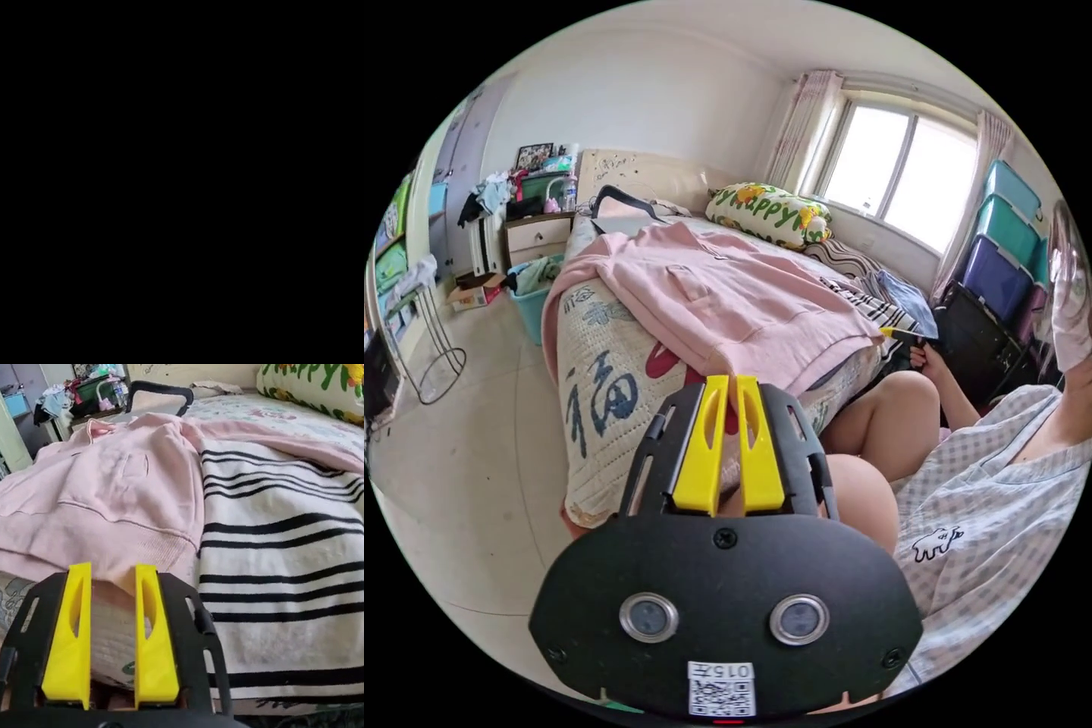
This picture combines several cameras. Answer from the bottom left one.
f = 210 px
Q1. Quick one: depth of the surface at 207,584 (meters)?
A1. about 0.204 meters

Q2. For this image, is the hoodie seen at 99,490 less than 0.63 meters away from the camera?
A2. yes

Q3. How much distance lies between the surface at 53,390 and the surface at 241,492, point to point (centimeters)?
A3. about 252.3 centimeters

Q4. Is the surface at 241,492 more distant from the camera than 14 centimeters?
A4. yes

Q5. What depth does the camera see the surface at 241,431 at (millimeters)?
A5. about 499 millimeters

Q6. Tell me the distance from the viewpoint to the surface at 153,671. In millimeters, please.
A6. about 62 millimeters

